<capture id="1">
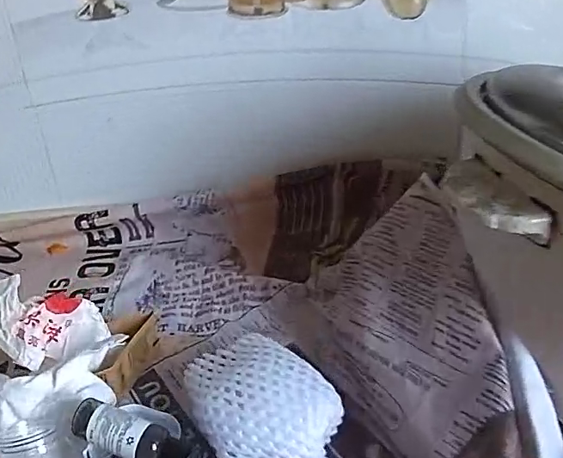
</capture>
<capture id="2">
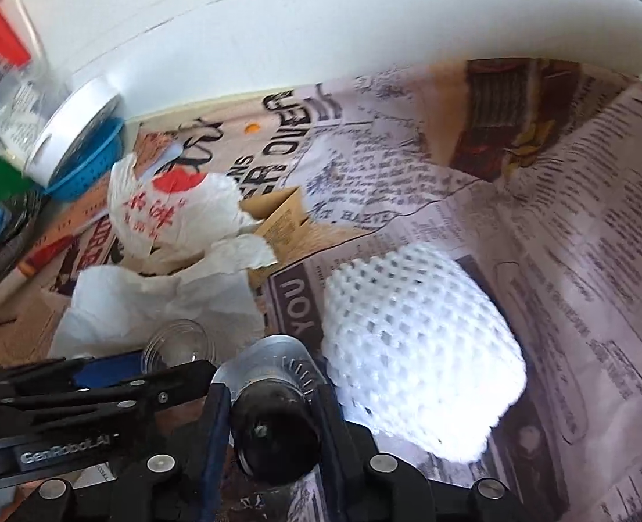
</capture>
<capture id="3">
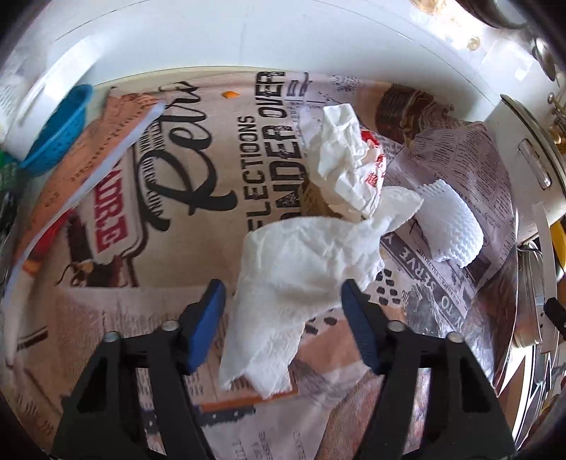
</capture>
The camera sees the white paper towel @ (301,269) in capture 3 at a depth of 11.3cm.
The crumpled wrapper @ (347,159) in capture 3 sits 10.4cm from the camera.
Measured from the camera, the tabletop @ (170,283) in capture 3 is 15.0cm away.
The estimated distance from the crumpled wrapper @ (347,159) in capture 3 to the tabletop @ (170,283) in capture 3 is 15.1cm.
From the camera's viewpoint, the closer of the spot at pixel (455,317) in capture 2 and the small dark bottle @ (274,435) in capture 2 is the small dark bottle @ (274,435) in capture 2.
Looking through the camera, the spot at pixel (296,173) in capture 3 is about 22.5cm away.
